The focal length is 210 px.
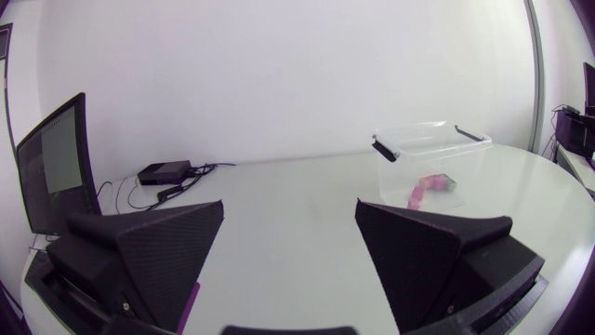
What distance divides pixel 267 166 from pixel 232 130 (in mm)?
197

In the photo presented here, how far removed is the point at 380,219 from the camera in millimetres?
81

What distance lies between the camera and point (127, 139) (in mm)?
870

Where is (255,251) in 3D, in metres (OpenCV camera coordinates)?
(-0.070, 0.208, 0.401)

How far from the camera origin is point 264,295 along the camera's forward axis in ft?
0.974

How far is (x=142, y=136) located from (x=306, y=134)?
0.786 meters

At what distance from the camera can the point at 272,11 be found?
24.97 inches

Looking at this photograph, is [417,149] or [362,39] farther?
[362,39]

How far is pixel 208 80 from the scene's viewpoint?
2.440 ft

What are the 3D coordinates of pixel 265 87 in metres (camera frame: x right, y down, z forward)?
(-0.085, -0.237, 0.743)

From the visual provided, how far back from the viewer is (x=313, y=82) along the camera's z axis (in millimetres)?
725

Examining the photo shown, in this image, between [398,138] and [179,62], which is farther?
[179,62]

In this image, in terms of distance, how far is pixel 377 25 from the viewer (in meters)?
0.622

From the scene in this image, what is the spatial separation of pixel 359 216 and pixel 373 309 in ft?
0.858

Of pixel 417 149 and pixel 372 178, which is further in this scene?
pixel 372 178

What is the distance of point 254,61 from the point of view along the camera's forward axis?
710 millimetres

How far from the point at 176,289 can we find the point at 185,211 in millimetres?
31
